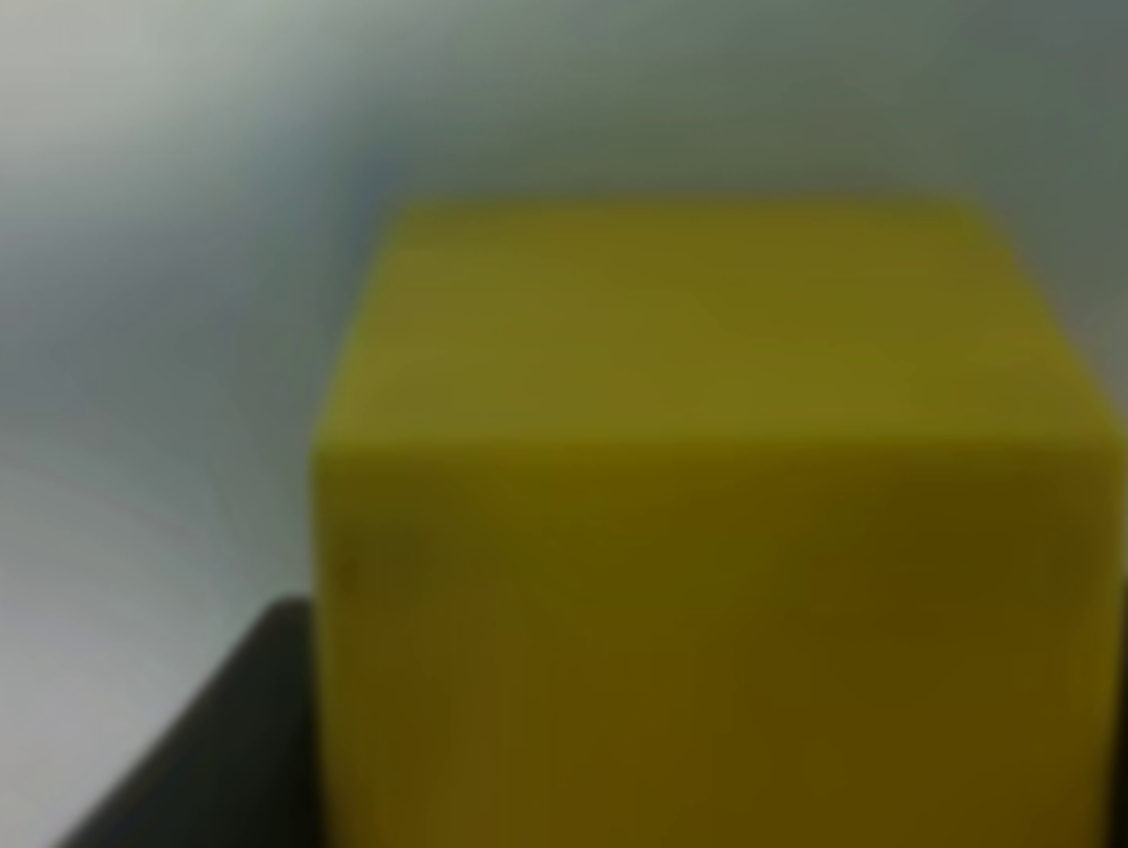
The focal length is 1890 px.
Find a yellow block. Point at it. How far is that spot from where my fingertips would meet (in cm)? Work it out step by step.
Where the fingertips would meet: at (675, 698), depth ≈ 12.0 cm
Yellow block: at (723, 505), depth ≈ 9.4 cm
Ahead = object depth - fingertip depth = 9.4 - 12.0 = -2.6 cm
Right of the fingertips ≈ 0.1 cm
Down from the fingertips ≈ -1.6 cm
Straight-line distance = √(ahead² + right² + down²) = √((-2.6)² + 0.1² + (-1.6)²) = 3.1 cm
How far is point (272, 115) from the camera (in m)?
0.125
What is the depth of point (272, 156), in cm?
12.6
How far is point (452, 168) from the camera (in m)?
0.126
